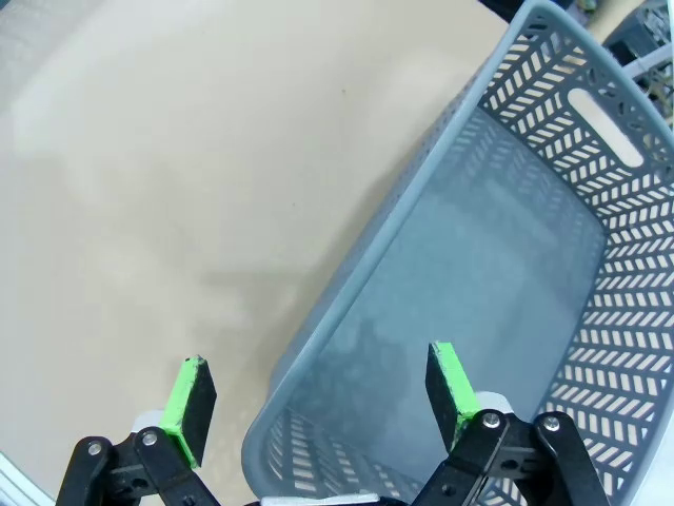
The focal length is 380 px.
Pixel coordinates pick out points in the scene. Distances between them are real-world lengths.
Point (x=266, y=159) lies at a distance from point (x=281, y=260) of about 71 millimeters.
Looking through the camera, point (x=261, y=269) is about 249 millimeters away.
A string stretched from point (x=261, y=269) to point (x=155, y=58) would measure 189 millimeters.
